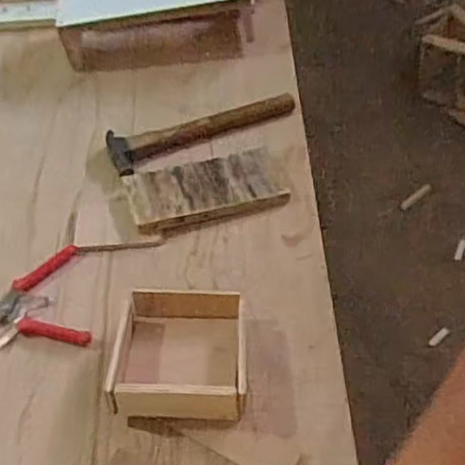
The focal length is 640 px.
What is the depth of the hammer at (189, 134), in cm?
98.4
